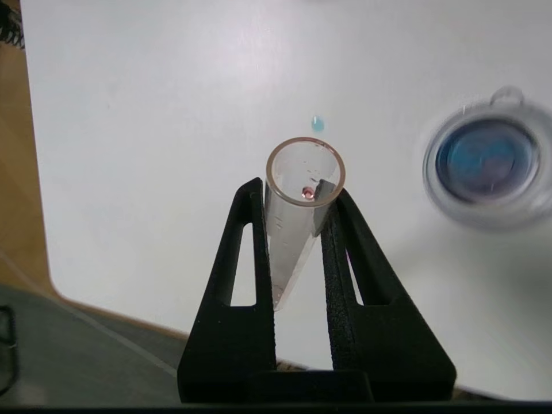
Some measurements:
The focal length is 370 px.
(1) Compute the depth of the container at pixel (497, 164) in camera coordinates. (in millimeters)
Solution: About 290 mm from the camera.
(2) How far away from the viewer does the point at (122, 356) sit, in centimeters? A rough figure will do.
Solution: Roughly 170 cm from the viewpoint.
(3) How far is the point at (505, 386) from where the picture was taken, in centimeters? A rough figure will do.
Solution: Close to 33 cm.
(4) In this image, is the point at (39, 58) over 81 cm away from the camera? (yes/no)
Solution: no
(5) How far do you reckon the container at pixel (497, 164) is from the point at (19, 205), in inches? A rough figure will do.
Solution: It's about 71 in.
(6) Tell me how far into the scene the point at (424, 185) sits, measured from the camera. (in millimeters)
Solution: The depth is 311 mm.
